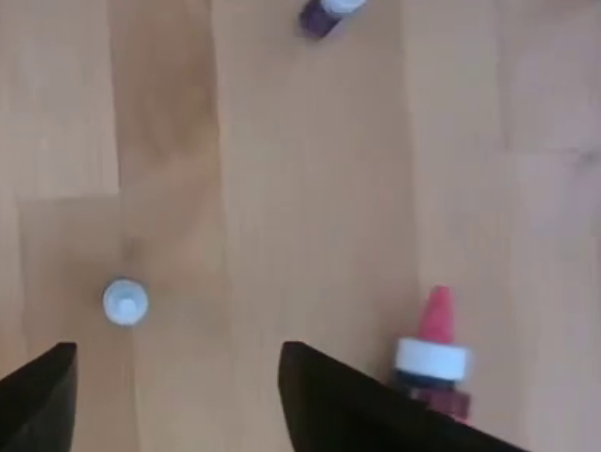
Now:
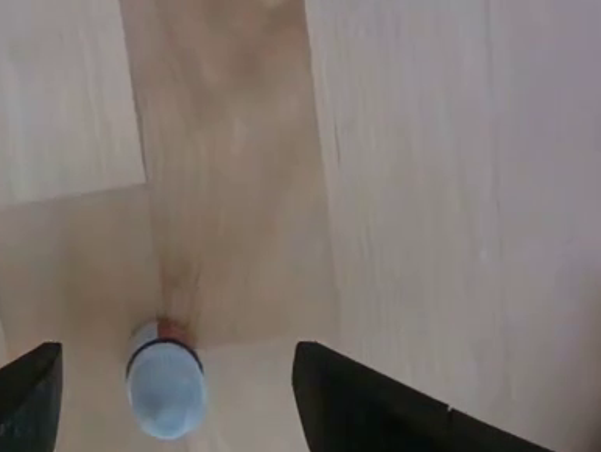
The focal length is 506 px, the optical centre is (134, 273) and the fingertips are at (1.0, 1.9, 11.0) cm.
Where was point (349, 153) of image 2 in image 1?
[238, 190]
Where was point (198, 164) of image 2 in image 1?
[151, 189]
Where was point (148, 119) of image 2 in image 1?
[124, 158]
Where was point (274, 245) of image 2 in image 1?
[192, 239]
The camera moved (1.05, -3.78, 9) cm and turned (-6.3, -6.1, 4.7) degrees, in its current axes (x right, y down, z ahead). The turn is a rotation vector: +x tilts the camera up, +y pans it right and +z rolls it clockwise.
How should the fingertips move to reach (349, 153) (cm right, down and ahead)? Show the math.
Match in image 1: (238, 190)
Lens distortion: small
With the camera's turn undone = (238, 190) rotated by (6.3, 6.1, -4.7) degrees = (289, 117)
Disparity in x = 289 - 349 = -60 px
Pixels from centre = 289 - 134 = 155 px
Depth = (focal length * move right - pixels from centre * move ahead) / disparity = (506 * 1.05 - 155 * 9) / (-60) = (531.3 - 1395) / (-60) = -863.7 / (-60) = 14.4 cm
Right of the camera = (x - centre x) * depth / focal length = (349 - 134) * 14.4 / 506 = 6.1 cm
Down from the camera = (y - centre y) * depth / focal length = (153 - 273) * 14.4 / 506 = -3.4 cm
Offset = (right, down, depth) - fingertips = (6.1, -3.4, 14.4) - (1.0, 1.9, 11.0) = (5.1, -5.3, 3.4) cm
If I closed now, would that point be between the fingertips? no
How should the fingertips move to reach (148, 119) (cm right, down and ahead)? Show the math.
Match in image 1: (124, 158)
Lens distortion: small
With the camera's turn undone = (124, 158) rotated by (6.3, 6.1, -4.7) degrees = (166, 96)
Disparity in y = 96 - 119 = -23 px
Pixels from centre = 96 - 273 = -177 px
Depth = (focal length * move down - pixels from centre * move ahead) / disparity = (506 * (-3.78) - (-177) * 9) / (-23) = (-1912.68 - (-1593)) / (-23) = -319.68 / (-23) = 13.9 cm
Right of the camera = (x - centre x) * depth / focal length = (148 - 134) * 13.9 / 506 = 0.4 cm
Down from the camera = (y - centre y) * depth / focal length = (119 - 273) * 13.9 / 506 = -4.2 cm
Offset = (right, down, depth) - fingertips = (0.4, -4.2, 13.9) - (1.0, 1.9, 11.0) = (-0.6, -6.1, 2.9) cm
If I closed now, would that point be between the fingertips? no
